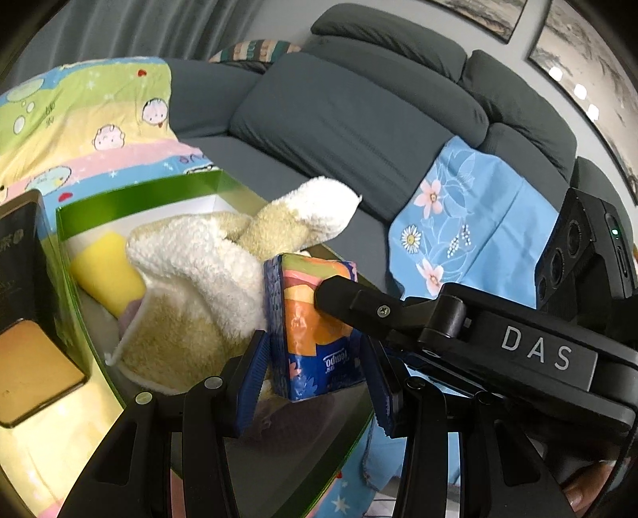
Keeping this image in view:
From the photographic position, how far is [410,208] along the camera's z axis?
1.674ft

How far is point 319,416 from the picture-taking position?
16.4 cm

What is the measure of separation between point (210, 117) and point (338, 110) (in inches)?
14.28

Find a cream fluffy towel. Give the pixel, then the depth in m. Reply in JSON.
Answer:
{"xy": [191, 275], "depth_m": 0.117}

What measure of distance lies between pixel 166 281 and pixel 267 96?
2.155ft

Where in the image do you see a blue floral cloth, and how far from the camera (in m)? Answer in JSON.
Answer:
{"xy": [471, 215], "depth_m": 0.512}

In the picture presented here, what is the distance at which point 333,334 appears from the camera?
114mm

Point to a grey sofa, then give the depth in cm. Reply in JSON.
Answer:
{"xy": [359, 120], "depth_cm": 51.8}

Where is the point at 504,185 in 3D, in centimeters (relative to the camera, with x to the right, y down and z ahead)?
(48.2, -22.6, 46.5)

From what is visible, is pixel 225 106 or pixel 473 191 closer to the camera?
pixel 473 191

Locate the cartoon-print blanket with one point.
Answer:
(80, 132)

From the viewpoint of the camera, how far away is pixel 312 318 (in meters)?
0.111

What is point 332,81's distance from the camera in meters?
0.527

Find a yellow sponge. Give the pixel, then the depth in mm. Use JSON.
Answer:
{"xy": [106, 271], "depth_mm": 147}

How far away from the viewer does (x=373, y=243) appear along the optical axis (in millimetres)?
463

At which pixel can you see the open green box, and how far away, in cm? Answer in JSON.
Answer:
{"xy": [132, 195], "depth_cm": 17.9}

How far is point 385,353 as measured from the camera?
3.61 inches

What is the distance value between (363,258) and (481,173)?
41.2 centimetres

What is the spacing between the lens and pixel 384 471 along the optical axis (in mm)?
157

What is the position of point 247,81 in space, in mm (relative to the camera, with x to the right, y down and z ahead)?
(-229, -634, 607)

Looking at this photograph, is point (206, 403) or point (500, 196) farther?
point (500, 196)

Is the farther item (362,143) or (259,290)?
(362,143)

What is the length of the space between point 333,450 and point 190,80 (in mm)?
767
